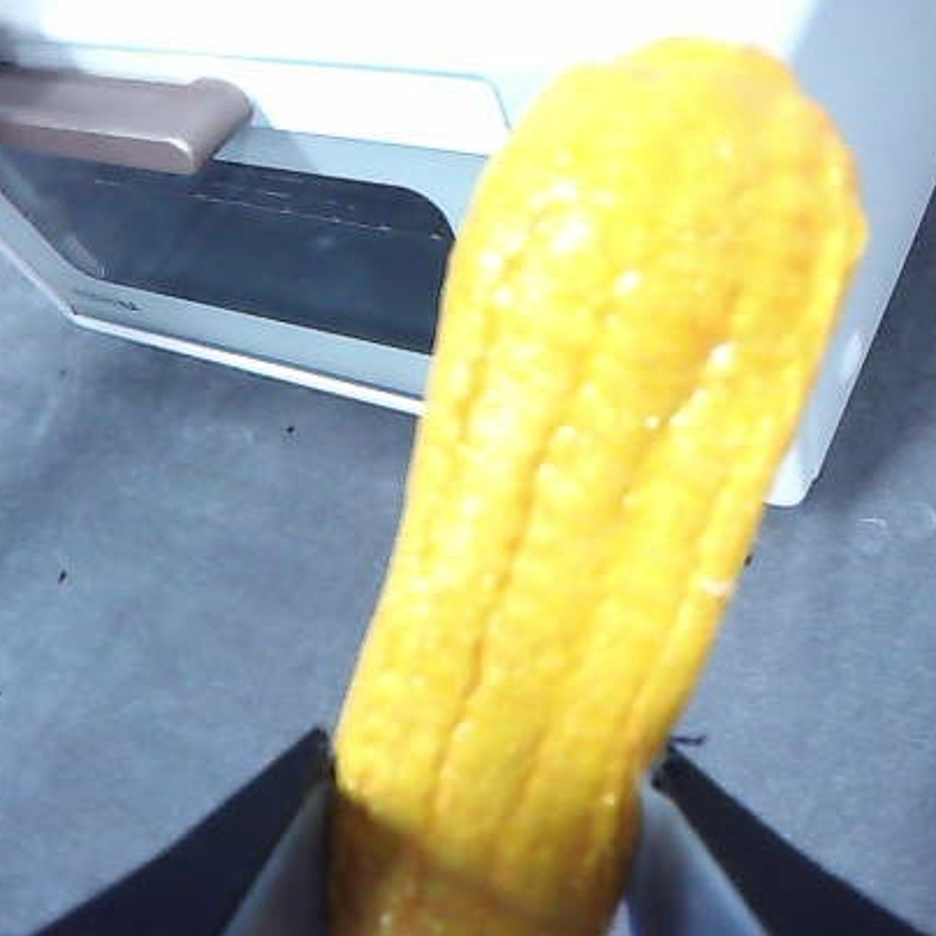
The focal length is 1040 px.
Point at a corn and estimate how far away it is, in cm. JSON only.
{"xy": [663, 232], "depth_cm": 9.5}
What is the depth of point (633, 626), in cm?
10.5
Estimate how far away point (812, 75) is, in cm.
22.8
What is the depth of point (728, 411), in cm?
10.1
